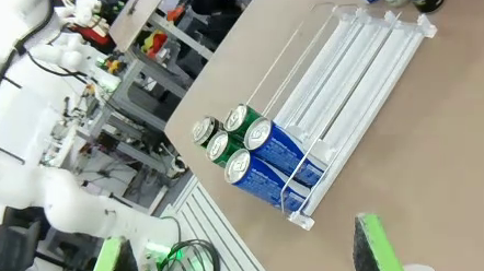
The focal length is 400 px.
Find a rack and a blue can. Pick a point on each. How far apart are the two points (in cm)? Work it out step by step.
Rack: pixel (334, 89), depth ≈ 69.6 cm
Blue can: pixel (246, 172), depth ≈ 52.9 cm
Difference across the image ≈ 19.2 cm
Depth difference = 69.6 − 52.9 = 16.7 cm
Distance = √(difference across the image² + depth difference²) = √(19.2² + 16.7²) = 25.4 cm
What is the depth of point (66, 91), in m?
3.08
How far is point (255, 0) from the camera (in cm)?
116.5
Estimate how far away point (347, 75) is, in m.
0.69
